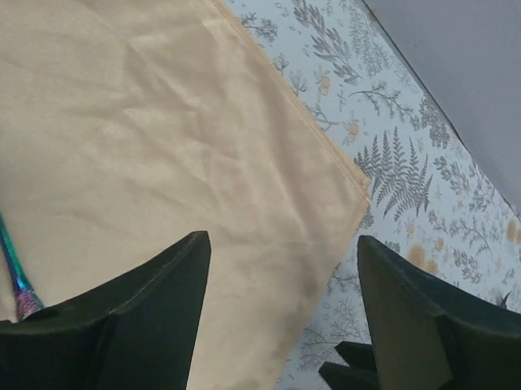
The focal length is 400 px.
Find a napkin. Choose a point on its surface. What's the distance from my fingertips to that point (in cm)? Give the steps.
Where the fingertips would meet: at (281, 243), depth ≈ 14.9 cm
Napkin: at (151, 129), depth ≈ 26.9 cm
Forward = object depth - fingertip depth = 26.9 - 14.9 = 12.0 cm
Right of the fingertips ≈ -8.9 cm
Down from the fingertips ≈ -6.2 cm
Distance = √(forward² + right² + down²) = √(12.0² + (-8.9)² + (-6.2)²) = 16.2 cm
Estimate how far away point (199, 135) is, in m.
0.292
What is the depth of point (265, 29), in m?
0.324
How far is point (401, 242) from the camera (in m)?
0.467
